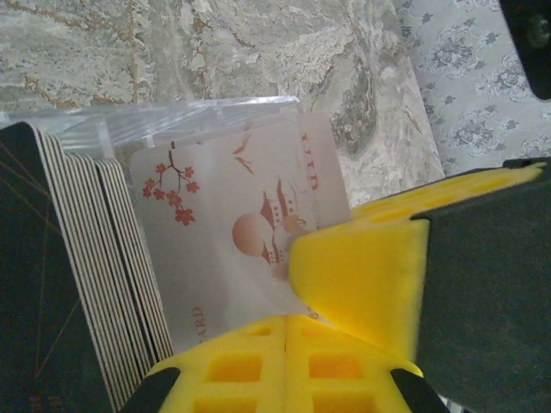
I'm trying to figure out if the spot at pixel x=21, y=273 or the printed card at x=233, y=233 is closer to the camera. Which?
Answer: The spot at pixel x=21, y=273
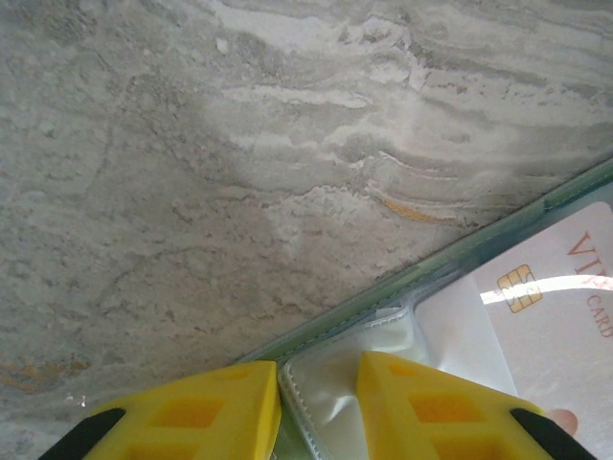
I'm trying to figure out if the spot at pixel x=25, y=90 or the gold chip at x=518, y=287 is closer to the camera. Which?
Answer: The spot at pixel x=25, y=90
